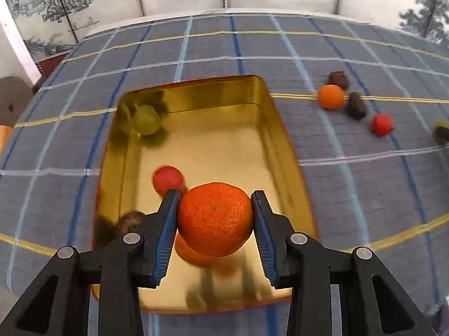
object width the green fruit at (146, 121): 4 cm
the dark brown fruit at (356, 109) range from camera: 26 cm
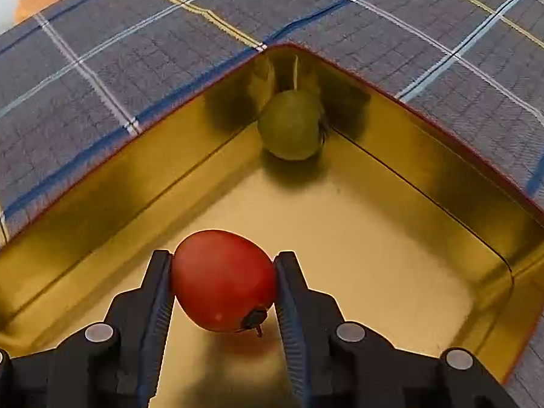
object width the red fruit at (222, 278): 3 cm
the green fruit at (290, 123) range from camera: 18 cm
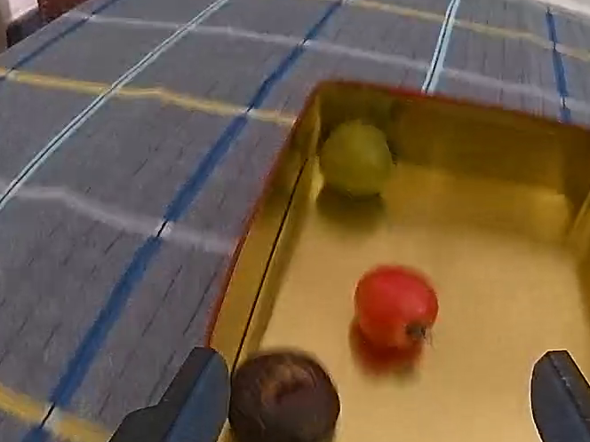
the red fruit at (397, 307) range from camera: 21 cm
